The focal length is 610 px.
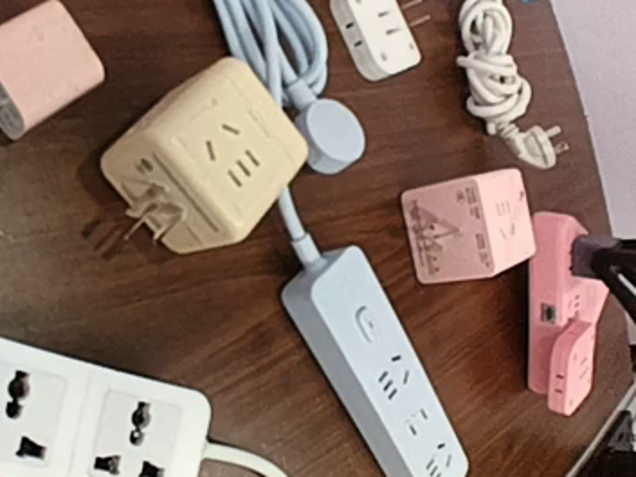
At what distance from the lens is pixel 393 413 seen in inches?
12.48

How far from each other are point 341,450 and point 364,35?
0.811 ft

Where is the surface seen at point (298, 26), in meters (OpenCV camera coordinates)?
(-0.008, -0.106, 0.290)

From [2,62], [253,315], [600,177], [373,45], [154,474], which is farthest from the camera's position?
[600,177]

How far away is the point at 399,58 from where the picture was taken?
1.257ft

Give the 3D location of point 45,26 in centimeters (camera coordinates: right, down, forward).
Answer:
(-10.5, -8.4, 21.0)

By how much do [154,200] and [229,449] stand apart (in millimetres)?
120

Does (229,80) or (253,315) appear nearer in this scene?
(229,80)

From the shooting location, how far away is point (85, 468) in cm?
19.7

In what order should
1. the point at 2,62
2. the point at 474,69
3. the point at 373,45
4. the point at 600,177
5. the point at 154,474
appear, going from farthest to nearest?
the point at 600,177 > the point at 474,69 > the point at 373,45 > the point at 154,474 > the point at 2,62

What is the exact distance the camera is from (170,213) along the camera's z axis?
0.24m

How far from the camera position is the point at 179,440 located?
0.23 metres

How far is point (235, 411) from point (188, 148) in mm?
134

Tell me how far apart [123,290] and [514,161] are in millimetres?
372

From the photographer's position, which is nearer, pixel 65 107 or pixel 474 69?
pixel 65 107

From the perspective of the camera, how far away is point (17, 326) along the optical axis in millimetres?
215

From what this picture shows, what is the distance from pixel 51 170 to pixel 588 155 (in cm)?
59.0

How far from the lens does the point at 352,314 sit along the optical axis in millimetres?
304

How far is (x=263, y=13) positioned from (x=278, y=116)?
0.07 metres

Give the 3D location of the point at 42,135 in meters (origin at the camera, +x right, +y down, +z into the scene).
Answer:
(-0.114, -0.043, 0.232)

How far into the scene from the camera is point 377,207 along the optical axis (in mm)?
370

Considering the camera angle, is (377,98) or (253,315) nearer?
(253,315)

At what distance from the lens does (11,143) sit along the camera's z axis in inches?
8.74
